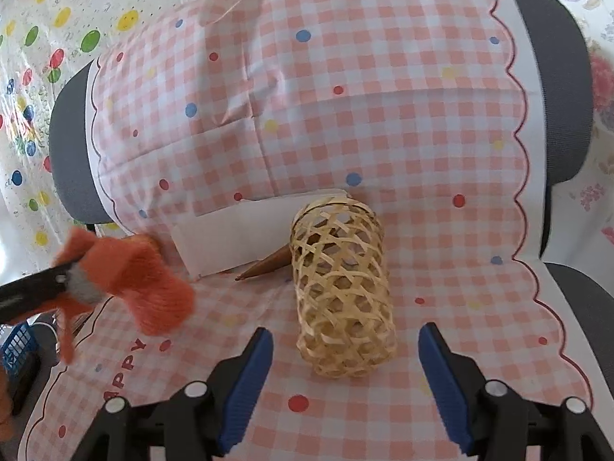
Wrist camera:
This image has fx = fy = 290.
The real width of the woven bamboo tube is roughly 6.6 centimetres.
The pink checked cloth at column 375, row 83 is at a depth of 24.0 centimetres.
